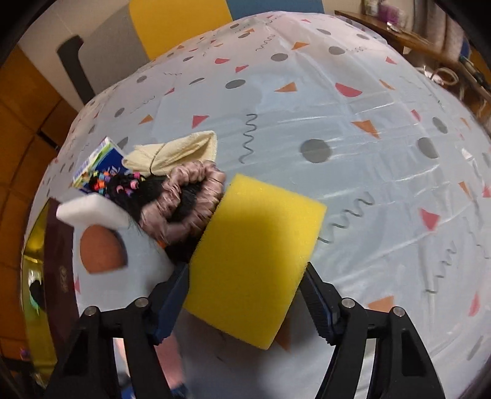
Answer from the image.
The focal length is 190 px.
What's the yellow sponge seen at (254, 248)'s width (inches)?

Somewhere near 3 in.

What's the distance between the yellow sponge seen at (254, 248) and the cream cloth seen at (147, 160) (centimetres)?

That's roughly 15 cm.

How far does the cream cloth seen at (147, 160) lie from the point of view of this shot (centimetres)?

Approximately 18 cm.

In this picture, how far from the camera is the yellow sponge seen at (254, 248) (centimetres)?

That's 11 cm.

